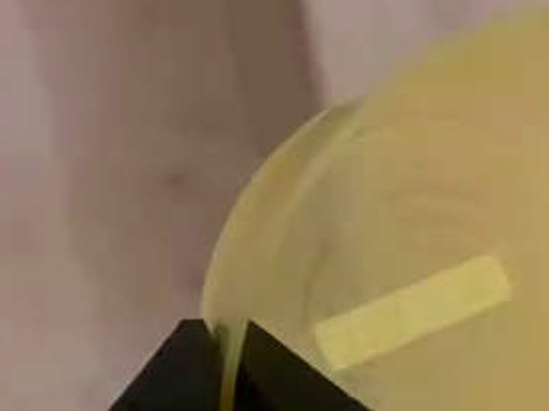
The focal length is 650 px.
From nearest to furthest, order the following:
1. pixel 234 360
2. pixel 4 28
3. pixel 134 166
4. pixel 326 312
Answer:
1. pixel 234 360
2. pixel 326 312
3. pixel 4 28
4. pixel 134 166

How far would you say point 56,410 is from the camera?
28.1 centimetres

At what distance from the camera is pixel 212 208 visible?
0.309 m

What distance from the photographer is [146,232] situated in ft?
0.971

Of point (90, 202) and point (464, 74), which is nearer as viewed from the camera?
point (464, 74)

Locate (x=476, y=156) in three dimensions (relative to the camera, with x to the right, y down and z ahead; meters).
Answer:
(0.038, -0.009, 0.139)

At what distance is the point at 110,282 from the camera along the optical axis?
0.290 meters

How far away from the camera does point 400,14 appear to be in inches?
6.78

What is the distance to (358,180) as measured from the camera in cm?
13.3

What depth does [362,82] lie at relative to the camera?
0.169 m

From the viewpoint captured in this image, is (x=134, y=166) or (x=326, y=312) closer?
(x=326, y=312)

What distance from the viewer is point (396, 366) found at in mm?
136

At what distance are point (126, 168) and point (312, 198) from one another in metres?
0.177

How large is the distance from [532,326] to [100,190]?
19.4cm

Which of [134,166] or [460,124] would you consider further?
[134,166]

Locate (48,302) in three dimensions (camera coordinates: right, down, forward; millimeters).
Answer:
(-101, 43, 277)

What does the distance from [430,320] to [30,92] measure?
202 millimetres

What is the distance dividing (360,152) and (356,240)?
1.7 cm

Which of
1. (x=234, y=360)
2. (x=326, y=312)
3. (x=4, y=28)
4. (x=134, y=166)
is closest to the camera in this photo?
(x=234, y=360)

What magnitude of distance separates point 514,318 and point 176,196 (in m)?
0.185

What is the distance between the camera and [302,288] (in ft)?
0.427

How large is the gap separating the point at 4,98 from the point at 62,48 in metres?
0.034

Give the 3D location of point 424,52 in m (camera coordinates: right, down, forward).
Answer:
(0.036, -0.038, 0.176)
